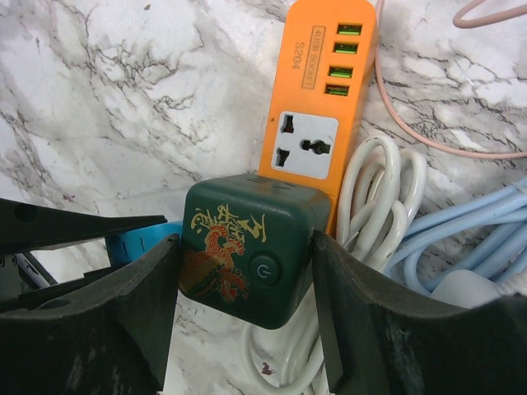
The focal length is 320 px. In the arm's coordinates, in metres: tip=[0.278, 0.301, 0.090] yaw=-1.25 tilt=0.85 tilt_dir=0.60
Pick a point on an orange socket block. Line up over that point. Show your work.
Orange socket block: at (330, 34)
Where the gripper would land: (253, 242)
Offset right in the picture ~ 0.032 m
Offset up in the picture ~ 0.102 m
Picture right, in the arm's axes = (cos(yaw), sin(yaw)) = (cos(-1.25), sin(-1.25)) = (0.315, -0.949)
Picture up, in the arm's axes = (-sin(yaw), cos(yaw)) = (0.949, 0.315)
Move = offset right * picture right + offset up * picture up = 0.032 * (0.315, -0.949) + 0.102 * (0.949, 0.315) = (0.107, 0.002) m
New position = tip + move = (0.278, 0.301) + (0.107, 0.002) = (0.385, 0.303) m
Distance to move = sqrt(0.107**2 + 0.002**2) = 0.107 m
Lined up already (within 0.02 m)? 0.107 >= 0.02, so no
